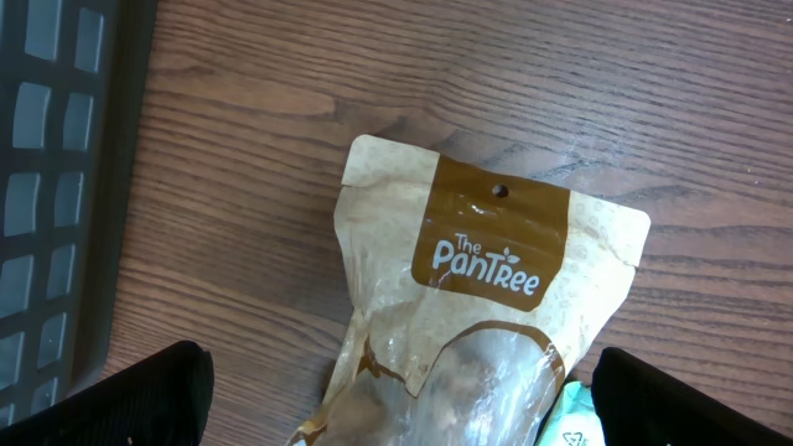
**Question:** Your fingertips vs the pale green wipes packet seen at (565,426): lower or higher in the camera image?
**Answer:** The fingertips are higher in the camera image.

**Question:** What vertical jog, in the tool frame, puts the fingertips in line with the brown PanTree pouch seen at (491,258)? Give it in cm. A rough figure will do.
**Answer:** The TCP, moving up or down in the end effector's frame to center on the brown PanTree pouch seen at (491,258), needs to go 2 centimetres down.

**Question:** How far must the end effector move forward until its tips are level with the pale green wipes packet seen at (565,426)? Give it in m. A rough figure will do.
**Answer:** 0.07 metres from the fingertips.

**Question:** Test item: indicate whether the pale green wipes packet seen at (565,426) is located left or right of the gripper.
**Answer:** It's right for the pale green wipes packet seen at (565,426).

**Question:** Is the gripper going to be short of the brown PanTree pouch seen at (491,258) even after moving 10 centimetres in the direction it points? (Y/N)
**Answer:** N.

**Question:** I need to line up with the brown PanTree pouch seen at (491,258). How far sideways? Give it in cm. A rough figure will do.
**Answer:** Looks like 4 centimetres right.

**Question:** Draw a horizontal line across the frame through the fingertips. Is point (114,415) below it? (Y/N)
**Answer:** Y.

